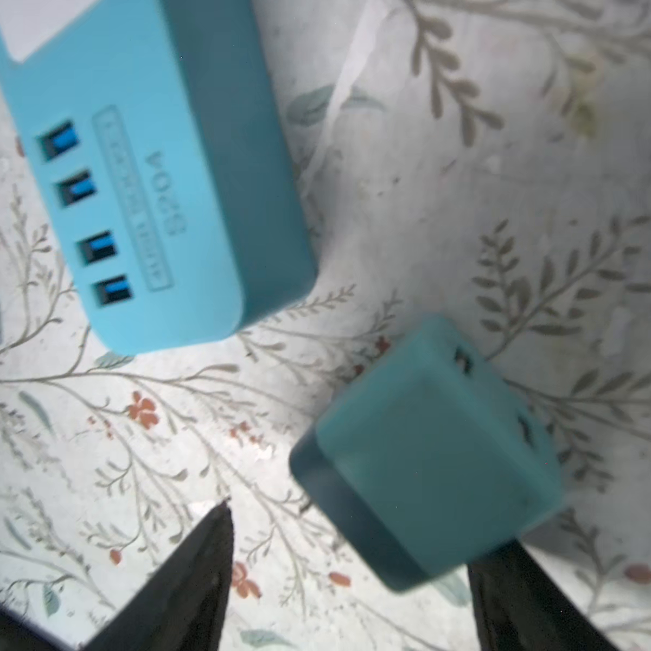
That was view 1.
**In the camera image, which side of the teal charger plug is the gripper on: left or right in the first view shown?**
Right.

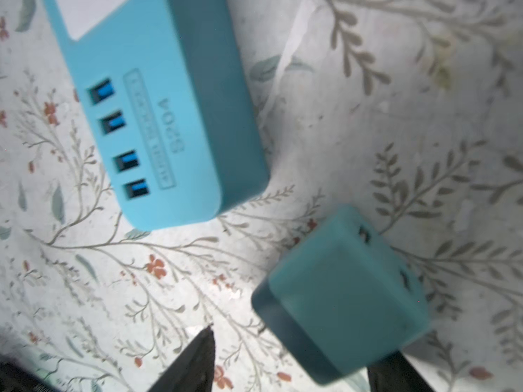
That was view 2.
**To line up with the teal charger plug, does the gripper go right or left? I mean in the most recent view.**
Left.

